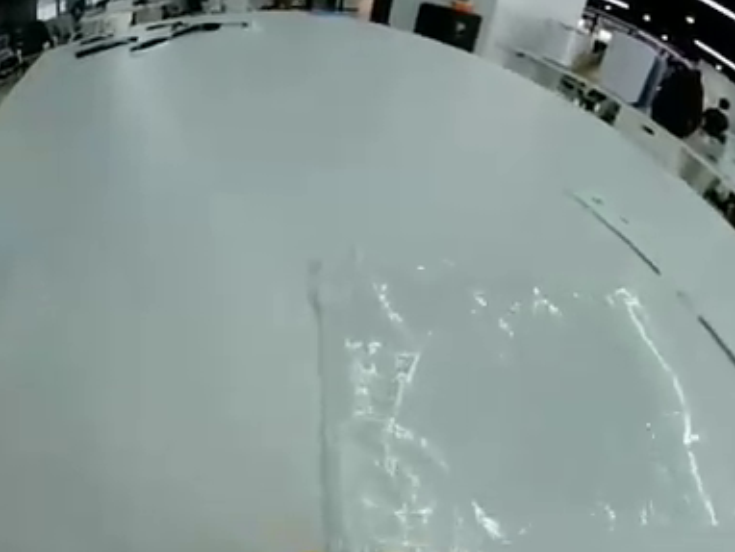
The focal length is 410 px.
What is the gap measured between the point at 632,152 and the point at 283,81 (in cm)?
65.1

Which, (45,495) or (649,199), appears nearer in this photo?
(45,495)

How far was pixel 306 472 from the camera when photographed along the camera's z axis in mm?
127

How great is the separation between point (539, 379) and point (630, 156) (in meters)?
0.669

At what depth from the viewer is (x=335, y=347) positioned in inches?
6.76

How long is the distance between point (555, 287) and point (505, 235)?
0.052 metres

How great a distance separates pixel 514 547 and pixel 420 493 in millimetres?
43

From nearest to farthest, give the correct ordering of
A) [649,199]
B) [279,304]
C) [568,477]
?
[568,477] → [279,304] → [649,199]

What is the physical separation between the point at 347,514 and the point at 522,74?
10.429 feet

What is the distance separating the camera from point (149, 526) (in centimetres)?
10.0

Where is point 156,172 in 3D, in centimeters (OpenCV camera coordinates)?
(-15.0, -8.3, 26.4)

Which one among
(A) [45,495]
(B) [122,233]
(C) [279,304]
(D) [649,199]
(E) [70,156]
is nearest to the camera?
(A) [45,495]

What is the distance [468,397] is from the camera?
0.164 meters

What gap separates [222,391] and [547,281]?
200 mm

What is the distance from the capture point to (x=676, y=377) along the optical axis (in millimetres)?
205

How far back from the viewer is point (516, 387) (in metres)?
0.173

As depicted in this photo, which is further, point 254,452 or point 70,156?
point 70,156

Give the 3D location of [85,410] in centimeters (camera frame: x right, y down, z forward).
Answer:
(-11.1, 4.7, 12.5)

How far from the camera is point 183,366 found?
0.493ft

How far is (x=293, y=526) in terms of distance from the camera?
112mm

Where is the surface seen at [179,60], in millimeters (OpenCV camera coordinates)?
(-298, -381, 564)

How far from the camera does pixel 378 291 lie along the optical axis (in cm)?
20.3

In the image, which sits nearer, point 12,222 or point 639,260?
point 12,222
